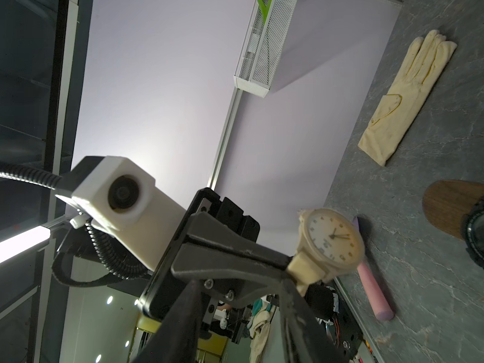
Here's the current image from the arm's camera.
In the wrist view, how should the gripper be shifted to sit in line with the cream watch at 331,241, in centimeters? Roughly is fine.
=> 5 right / 2 up
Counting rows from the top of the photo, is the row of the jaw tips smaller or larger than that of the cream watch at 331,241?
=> larger
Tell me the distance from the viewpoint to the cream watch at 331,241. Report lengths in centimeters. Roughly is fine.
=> 10
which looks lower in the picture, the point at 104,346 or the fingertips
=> the point at 104,346
